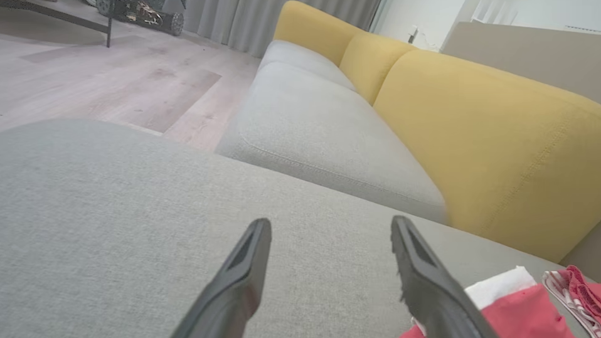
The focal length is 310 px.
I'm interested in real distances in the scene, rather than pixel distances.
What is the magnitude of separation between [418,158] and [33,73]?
5.080ft

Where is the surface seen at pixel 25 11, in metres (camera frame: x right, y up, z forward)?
(-1.715, 0.983, 2.067)

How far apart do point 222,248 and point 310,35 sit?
2753mm

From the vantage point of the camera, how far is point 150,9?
113.19 inches

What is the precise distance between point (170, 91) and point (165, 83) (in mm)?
111

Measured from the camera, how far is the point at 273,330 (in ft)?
0.723

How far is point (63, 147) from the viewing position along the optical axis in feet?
1.175

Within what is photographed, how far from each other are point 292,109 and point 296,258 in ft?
1.962

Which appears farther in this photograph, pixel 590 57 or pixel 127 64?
pixel 127 64

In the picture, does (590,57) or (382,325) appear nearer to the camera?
(382,325)

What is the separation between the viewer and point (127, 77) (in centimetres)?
165.0

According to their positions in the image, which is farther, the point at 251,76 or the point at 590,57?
the point at 251,76

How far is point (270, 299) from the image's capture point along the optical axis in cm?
24.4

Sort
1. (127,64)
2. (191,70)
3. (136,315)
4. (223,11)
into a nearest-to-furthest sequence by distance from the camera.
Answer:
(136,315) → (127,64) → (191,70) → (223,11)

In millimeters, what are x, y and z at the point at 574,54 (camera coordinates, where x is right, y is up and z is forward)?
(880, 373, 920)

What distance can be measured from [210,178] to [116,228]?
0.446ft

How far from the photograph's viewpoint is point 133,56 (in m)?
2.010

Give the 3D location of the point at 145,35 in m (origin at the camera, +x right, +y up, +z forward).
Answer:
(-1.230, 1.059, 2.639)

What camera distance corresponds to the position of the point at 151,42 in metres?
2.458

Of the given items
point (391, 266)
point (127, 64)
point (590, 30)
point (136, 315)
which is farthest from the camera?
point (127, 64)

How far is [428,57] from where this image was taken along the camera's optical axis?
1.302m

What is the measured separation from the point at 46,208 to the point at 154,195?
0.085 m

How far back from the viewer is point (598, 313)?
345 mm
